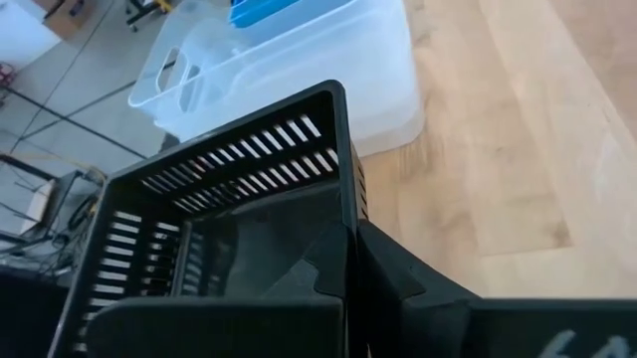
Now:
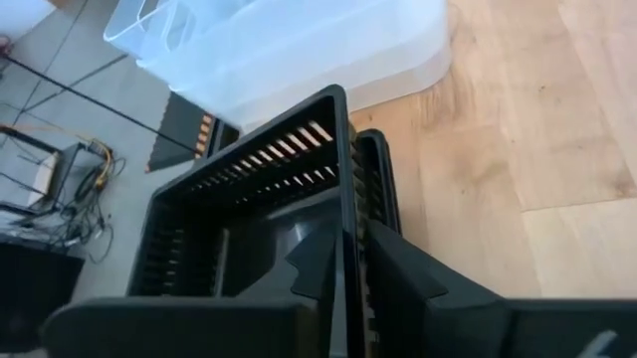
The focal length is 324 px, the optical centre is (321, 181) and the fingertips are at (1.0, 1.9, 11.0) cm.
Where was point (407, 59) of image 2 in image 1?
[390, 121]
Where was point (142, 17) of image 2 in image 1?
[164, 90]
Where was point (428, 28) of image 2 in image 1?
[407, 94]
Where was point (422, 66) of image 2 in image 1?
[400, 127]
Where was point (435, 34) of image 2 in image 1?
[413, 98]
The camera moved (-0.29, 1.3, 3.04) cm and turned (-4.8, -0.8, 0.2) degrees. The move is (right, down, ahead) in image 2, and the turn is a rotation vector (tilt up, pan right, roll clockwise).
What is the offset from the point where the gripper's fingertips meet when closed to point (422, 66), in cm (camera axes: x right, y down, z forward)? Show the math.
In image 1: (400, 127)
Lens distortion: small
With the camera's turn undone = (400, 127) rotated by (4.8, 0.8, -0.2) degrees = (406, 98)
Parallax in y = 98 − 66 = 32 px
Pixels from centre = 98 − 181 = -83 px
Depth = (focal length × move down − pixels from centre × move ahead) / parallax = (324 × 1.3 − (-83) × 3.04) / 32 = (421.2 − (-252.32)) / 32 = 673.52 / 32 = 21.0 cm
Right of the camera = (x − centre x) × depth / focal length = (422 − 321) × 21.0 / 324 = 6.5 cm
Down from the camera = (y − centre y) × depth / focal length = (66 − 181) × 21.0 / 324 = -7.5 cm
Offset = (right, down, depth) − fingertips = (6.5, -7.5, 21.0) − (1.0, 1.9, 11.0) = (5.5, -9.4, 10.0) cm
Is that point where the fingertips would close? no
